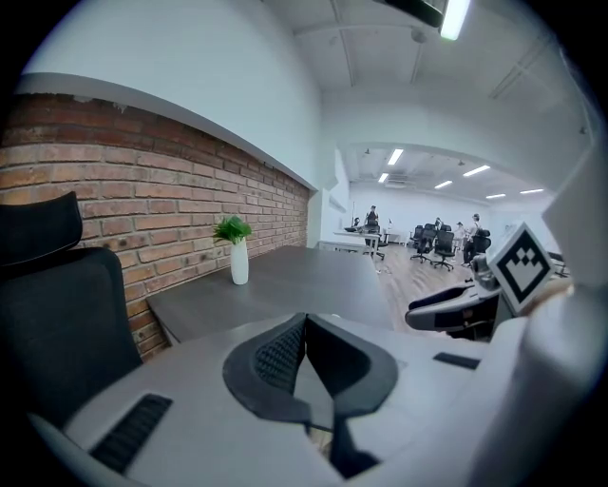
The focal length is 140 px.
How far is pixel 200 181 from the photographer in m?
0.553

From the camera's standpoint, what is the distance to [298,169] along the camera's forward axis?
4.019 ft

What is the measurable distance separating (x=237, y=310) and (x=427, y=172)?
7.201 meters

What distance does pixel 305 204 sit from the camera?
186.7 centimetres

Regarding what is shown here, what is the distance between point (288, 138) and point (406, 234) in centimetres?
653.7

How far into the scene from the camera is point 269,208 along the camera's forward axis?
110.8 cm

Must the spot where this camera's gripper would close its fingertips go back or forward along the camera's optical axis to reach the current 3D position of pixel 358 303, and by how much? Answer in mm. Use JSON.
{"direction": "forward", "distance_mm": 361}

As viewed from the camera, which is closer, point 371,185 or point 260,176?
point 260,176

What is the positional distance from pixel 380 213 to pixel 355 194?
1.361 m

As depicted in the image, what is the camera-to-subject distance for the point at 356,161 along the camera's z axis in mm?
4354

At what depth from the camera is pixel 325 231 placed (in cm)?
216.7

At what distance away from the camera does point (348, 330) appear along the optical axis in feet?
0.263

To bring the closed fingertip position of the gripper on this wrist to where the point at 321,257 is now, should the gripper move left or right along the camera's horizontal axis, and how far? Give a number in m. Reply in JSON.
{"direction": "right", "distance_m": 0.131}

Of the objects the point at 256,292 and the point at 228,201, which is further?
the point at 228,201

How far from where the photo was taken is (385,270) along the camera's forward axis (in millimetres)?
2939

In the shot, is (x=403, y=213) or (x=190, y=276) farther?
(x=403, y=213)

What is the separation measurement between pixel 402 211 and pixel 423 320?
691.6cm

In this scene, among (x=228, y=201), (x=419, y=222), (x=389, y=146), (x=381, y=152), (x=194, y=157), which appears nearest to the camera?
(x=194, y=157)

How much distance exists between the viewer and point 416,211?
5.260 m

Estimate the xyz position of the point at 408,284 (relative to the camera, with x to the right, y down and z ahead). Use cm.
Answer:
(193.6, 76.0, 221.7)

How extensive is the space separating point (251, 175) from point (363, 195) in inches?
236.85

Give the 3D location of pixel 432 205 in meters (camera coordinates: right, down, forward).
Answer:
(5.759, -1.658, 4.975)

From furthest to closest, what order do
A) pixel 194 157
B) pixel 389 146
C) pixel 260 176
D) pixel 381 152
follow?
pixel 381 152 > pixel 389 146 > pixel 260 176 > pixel 194 157

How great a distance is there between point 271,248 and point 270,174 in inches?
23.78

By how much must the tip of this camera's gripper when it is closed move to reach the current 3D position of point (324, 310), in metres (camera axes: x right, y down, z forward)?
(0.062, 0.165, 0.327)

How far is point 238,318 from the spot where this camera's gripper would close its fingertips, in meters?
0.367

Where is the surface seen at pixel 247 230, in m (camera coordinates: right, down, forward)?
(-0.211, -0.048, 0.526)
